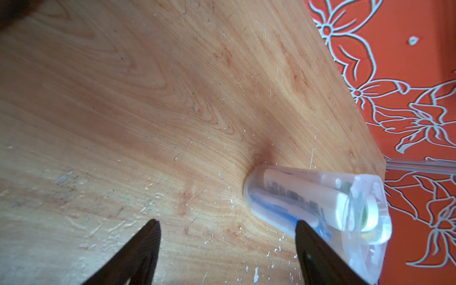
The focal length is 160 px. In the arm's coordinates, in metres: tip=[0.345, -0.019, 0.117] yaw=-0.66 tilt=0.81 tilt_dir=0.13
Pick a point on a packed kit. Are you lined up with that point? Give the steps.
Packed kit: at (303, 196)
Where the gripper would land if it went straight down: (176, 192)
Offset right in the picture ≈ 0.103 m
Offset up in the picture ≈ -0.002 m
Picture right, in the arm's axes = (cos(yaw), sin(yaw)) = (cos(-0.66), sin(-0.66)) = (0.790, -0.613)
Picture up, in the arm's axes = (-sin(yaw), cos(yaw)) = (0.613, 0.790)
Move = offset right × picture right + offset up × picture up = 0.103 × (0.790, -0.613) + (-0.002) × (0.613, 0.790) = (0.080, -0.065) m
New position = tip + move = (0.345, -0.019) + (0.080, -0.065) = (0.425, -0.084) m
Length of the move = √(0.080² + (-0.065)²) = 0.103 m
Lined up (within 0.02 m)? 0.103 ≥ 0.02, so no
